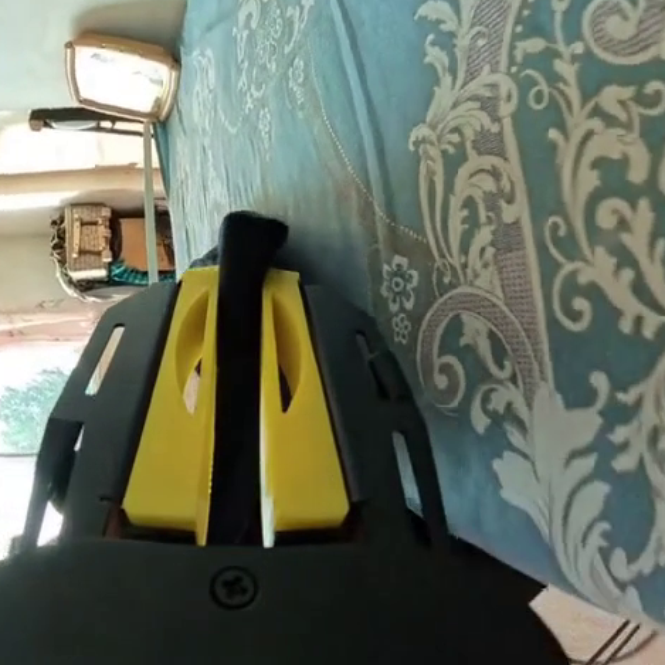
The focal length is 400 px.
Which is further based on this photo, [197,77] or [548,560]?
[197,77]

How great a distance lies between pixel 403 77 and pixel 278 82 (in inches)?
12.97

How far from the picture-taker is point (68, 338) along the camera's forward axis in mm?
3924

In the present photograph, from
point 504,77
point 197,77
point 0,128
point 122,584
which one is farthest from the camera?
point 0,128

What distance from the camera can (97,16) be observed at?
0.970 metres

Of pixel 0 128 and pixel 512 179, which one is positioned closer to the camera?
pixel 512 179

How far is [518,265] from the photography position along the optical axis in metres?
0.254

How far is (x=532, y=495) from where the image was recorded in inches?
9.74

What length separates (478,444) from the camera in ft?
0.964

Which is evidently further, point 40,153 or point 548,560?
point 40,153

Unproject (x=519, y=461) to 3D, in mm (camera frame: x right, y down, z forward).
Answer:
(131, 88, 259)

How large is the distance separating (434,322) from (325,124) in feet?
0.938

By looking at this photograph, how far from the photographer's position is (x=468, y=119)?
26.6 centimetres

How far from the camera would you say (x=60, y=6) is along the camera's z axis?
0.849 m

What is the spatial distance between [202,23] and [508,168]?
114.7 cm

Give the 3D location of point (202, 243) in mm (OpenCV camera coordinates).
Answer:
(-415, -287, 1210)

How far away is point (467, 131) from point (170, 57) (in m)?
1.515

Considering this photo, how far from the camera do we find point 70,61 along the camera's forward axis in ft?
3.642

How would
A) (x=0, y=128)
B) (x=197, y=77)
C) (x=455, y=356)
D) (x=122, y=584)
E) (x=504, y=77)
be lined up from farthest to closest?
(x=0, y=128)
(x=197, y=77)
(x=455, y=356)
(x=504, y=77)
(x=122, y=584)

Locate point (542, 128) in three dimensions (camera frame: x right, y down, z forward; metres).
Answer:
(0.137, -0.119, 0.215)

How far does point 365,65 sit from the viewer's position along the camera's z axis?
0.360m

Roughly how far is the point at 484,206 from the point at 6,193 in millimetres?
3665

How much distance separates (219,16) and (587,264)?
3.298 ft
